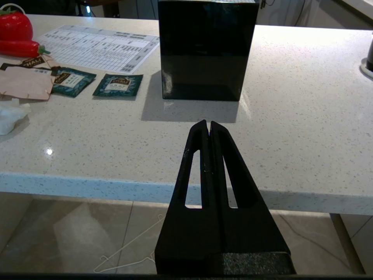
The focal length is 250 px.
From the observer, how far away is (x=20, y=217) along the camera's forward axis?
119.8 cm

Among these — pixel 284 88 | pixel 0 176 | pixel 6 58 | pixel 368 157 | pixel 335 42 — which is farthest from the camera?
pixel 335 42

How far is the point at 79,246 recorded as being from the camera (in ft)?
3.710

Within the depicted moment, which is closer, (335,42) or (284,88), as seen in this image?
(284,88)

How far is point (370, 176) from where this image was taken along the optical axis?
313mm

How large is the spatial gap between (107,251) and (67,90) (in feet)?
3.025

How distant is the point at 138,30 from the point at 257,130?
47.1 cm

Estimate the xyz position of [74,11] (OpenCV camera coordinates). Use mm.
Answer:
(-449, -516, 1011)

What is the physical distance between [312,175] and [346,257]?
1083 mm

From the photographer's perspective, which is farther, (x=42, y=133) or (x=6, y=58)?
(x=6, y=58)

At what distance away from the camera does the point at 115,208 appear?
1.271 metres

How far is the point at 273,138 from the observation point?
36.2cm

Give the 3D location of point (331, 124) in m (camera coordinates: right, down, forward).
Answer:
(0.227, -0.024, 0.392)

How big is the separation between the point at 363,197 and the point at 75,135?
37.1cm

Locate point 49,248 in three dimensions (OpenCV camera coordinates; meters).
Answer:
(-0.617, 0.488, 1.125)

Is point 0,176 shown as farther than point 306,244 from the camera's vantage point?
No

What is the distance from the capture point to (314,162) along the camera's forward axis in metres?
0.329

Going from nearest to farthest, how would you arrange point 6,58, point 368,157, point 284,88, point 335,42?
point 368,157 < point 284,88 < point 6,58 < point 335,42

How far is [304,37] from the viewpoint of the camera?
2.140 ft

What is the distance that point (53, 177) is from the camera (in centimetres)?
28.9

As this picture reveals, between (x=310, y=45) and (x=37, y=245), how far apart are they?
1.317m

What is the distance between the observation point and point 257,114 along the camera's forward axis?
40.4 centimetres

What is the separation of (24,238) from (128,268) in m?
0.513
